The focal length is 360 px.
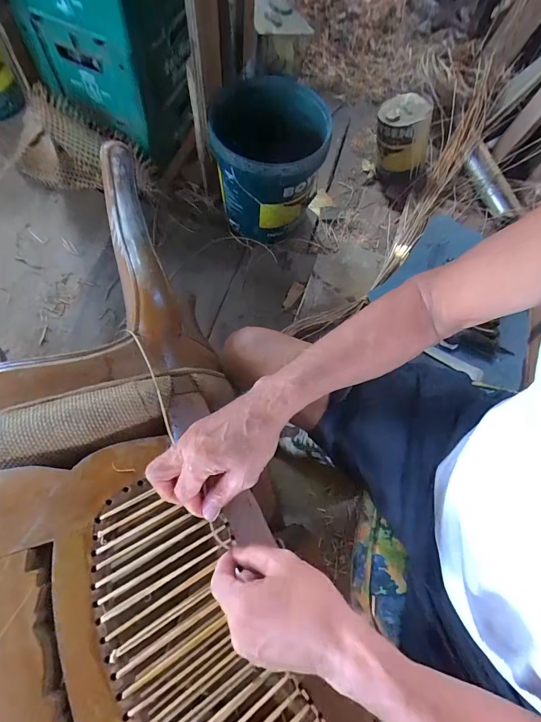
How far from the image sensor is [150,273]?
0.50 metres

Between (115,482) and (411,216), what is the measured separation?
3.521ft

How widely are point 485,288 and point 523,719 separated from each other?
0.33 metres

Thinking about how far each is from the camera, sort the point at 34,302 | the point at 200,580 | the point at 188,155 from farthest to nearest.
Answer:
the point at 188,155 → the point at 34,302 → the point at 200,580

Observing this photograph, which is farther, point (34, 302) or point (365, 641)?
point (34, 302)

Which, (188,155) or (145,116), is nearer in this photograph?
(145,116)

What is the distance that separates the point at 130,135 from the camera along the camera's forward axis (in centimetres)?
107.4

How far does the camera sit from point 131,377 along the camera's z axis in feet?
1.44

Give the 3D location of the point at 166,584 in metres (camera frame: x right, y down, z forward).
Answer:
(-0.101, 0.217, 0.353)

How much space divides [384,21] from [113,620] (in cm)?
205.0

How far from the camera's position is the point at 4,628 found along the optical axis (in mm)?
311

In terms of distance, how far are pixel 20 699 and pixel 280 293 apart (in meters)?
0.93

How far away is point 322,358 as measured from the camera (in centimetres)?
38.4

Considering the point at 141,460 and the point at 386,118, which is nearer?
the point at 141,460

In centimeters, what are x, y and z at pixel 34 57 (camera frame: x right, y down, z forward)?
(-59.7, -76.7, 92.0)

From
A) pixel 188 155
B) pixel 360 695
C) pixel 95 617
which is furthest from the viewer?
pixel 188 155

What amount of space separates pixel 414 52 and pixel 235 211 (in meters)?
0.89

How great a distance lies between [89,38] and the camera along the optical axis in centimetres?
85.1

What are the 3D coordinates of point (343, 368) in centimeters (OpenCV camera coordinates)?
(7.6, 0.8, 38.1)

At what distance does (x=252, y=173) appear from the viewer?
32.80 inches

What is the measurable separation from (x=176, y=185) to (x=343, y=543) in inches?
44.02

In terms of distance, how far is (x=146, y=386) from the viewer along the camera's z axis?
1.420 ft

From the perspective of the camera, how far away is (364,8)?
1.42m
